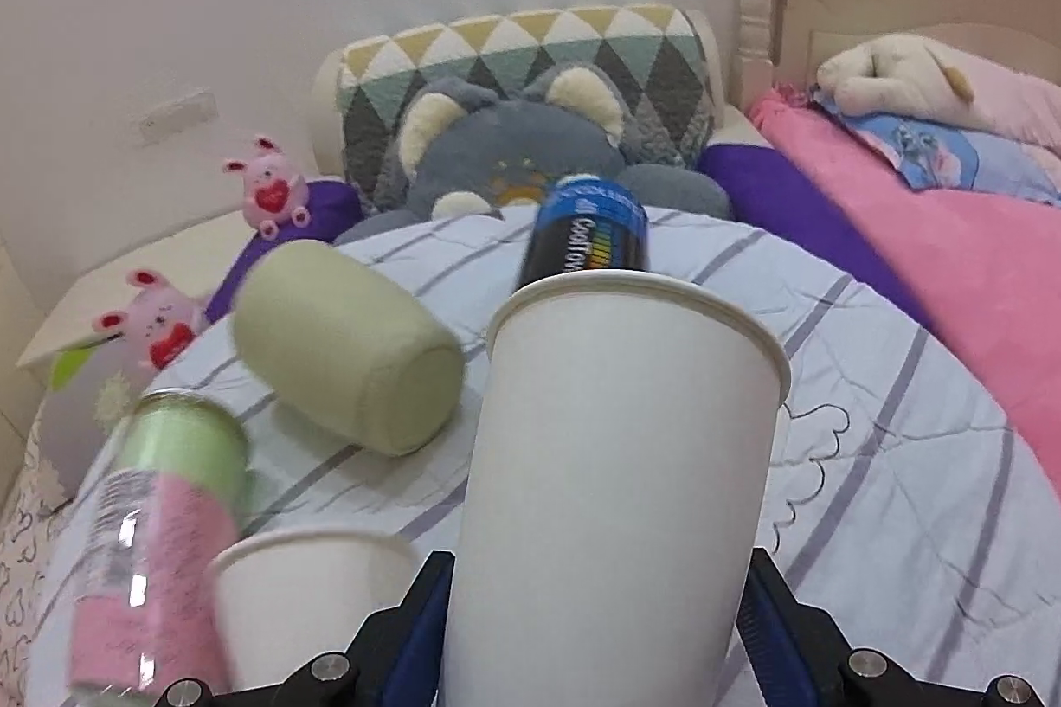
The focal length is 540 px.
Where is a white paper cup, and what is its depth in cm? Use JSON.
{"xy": [614, 512], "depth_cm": 8.7}
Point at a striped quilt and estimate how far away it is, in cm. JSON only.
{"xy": [909, 512], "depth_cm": 19.2}
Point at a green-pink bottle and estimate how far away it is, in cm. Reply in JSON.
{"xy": [157, 537], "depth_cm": 13.6}
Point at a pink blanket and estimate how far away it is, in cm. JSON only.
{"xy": [1037, 303], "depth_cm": 51.2}
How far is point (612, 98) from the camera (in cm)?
73.7
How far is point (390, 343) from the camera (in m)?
0.193
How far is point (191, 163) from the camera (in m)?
0.896
